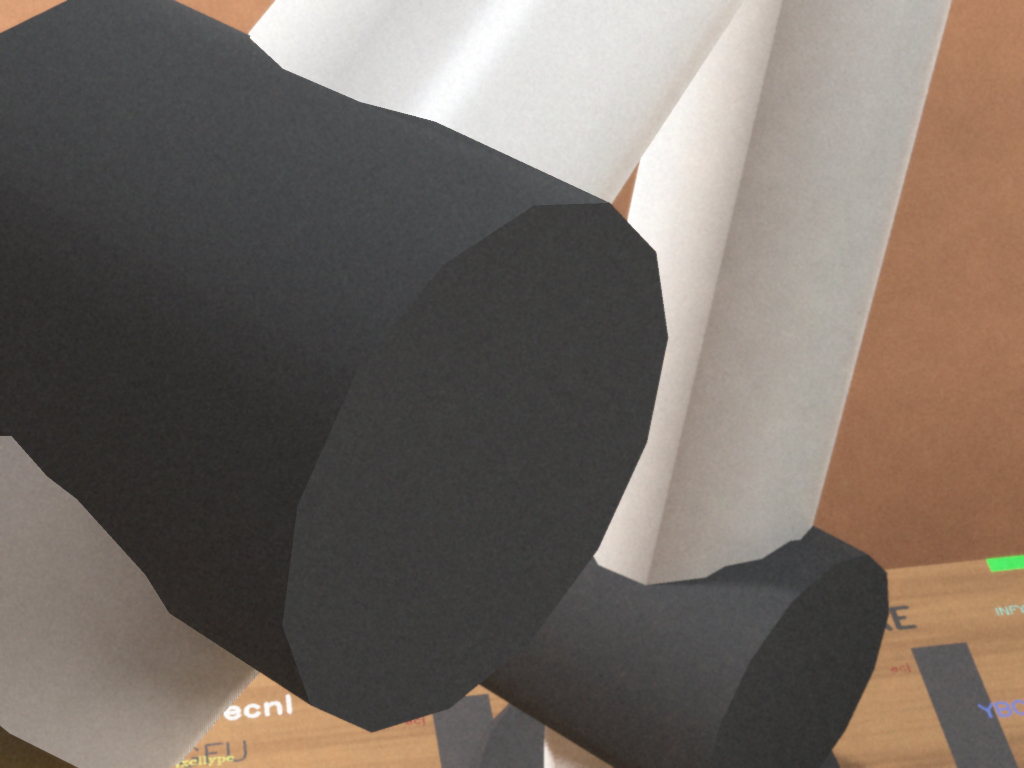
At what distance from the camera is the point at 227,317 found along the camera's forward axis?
0.37 meters

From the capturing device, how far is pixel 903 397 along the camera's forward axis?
1278 millimetres

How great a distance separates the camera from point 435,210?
1.234 feet

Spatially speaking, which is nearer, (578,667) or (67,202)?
(67,202)

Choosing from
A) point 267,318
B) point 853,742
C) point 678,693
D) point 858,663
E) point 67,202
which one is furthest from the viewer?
point 853,742

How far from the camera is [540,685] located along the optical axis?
0.74 metres

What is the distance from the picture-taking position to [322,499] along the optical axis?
0.36 metres

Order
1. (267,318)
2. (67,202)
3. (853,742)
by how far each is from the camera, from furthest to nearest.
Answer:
1. (853,742)
2. (67,202)
3. (267,318)

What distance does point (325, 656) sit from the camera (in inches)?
15.12

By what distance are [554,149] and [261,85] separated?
0.181 ft

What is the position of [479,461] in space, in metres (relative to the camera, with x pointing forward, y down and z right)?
(0.396, 0.013, -0.005)

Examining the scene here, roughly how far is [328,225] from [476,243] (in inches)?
0.93

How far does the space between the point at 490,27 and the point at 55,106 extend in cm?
7.7

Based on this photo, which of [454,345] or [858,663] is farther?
[858,663]

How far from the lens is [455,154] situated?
39.5 centimetres

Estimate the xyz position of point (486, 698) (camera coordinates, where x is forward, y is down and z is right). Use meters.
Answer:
(0.885, 0.115, -0.009)

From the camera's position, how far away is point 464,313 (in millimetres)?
375

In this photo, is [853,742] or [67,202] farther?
[853,742]

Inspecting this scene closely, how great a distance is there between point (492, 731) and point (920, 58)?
11.45 inches

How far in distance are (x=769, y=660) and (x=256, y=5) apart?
488mm

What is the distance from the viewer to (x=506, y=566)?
41.8 cm

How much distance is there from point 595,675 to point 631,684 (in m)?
0.01

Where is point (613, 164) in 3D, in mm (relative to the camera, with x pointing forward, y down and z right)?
(447, -40, 19)
